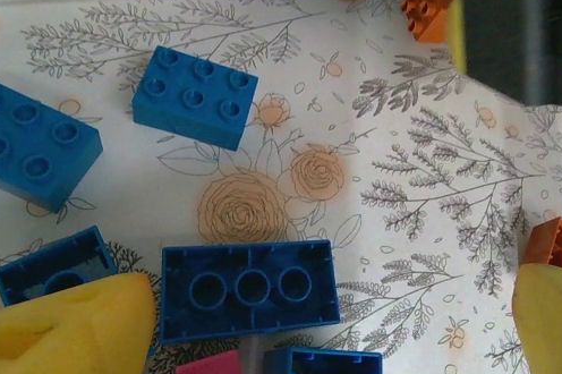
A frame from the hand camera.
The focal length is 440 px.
**If the picture loses rows of pixels from its bottom, does the blue lego at column 233, row 290 outlast the orange lego at column 425, row 7?**
no

**Dragging the orange lego at column 425, row 7 to the left in the image: away from the centre or toward the centre?**
toward the centre

**In an upside-down mirrored copy of this picture, flipped only top to bottom, which half holds the orange lego at column 425, row 7: left or right?**
right

**If I poke the blue brick at column 22, row 146 on its left side, will it slide toward the centre of the photo?**
yes

**If I crop a thin strip at a time from the right side, which of the blue brick at column 22, row 146 or the blue lego at column 233, row 290 stays in the picture longer?**
the blue brick

**Which of the blue lego at column 233, row 290 or the orange lego at column 425, row 7 leaves more empty space between itself and the bottom of the image?**
the orange lego

